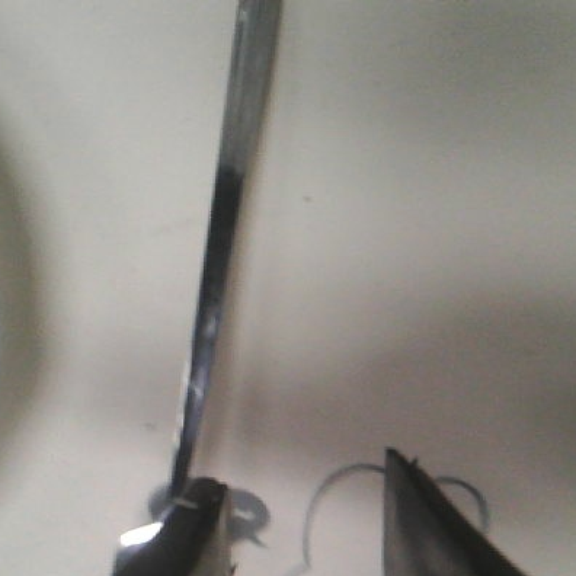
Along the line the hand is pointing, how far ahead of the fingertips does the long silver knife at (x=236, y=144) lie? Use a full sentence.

Along where the gripper points, the separation between its tips and the long silver knife at (x=236, y=144) is 82 millimetres.

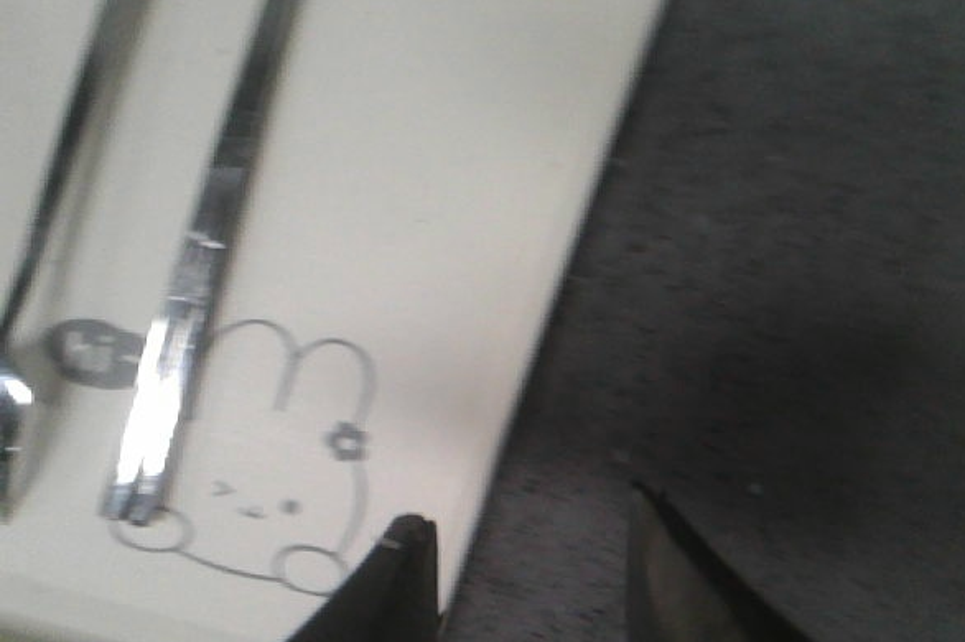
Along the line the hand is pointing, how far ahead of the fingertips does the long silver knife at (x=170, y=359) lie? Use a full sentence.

Along where the gripper points, the separation between its tips and the long silver knife at (x=170, y=359) is 108 millimetres.

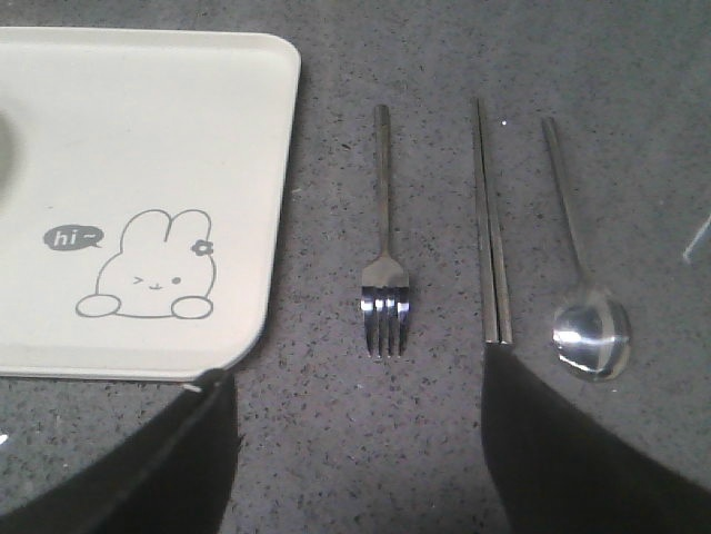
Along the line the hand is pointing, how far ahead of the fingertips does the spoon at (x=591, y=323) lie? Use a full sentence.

Along where the gripper points, the separation between its tips and the spoon at (x=591, y=323) is 147 millimetres.

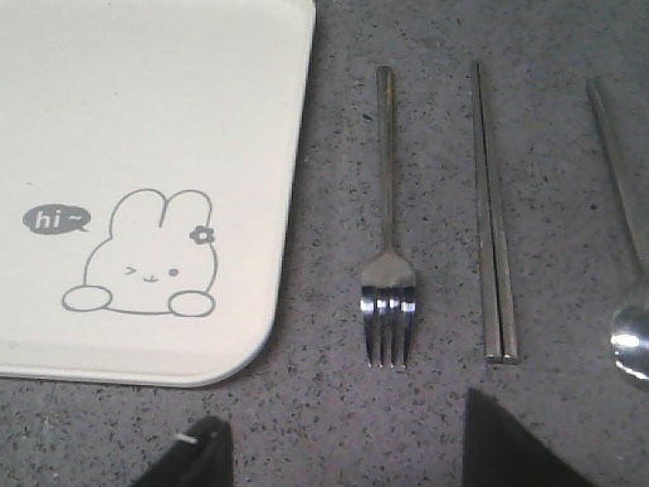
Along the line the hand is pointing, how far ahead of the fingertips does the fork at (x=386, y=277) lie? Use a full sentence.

Along where the gripper points, the separation between its tips and the fork at (x=386, y=277) is 161 millimetres.

